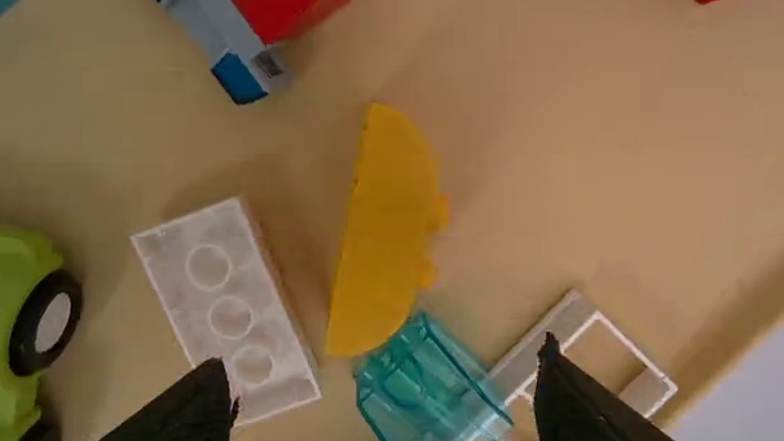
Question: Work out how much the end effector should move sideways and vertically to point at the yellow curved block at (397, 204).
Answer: right 4mm, then up 16mm

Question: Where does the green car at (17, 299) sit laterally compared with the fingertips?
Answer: left 93mm

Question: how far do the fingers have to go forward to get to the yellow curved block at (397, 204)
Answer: 43mm

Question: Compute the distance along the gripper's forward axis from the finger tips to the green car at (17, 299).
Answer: 33mm

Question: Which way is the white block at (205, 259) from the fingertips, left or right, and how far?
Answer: left 50mm

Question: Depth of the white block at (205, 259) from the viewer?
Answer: 141mm

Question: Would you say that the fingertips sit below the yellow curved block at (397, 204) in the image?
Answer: yes

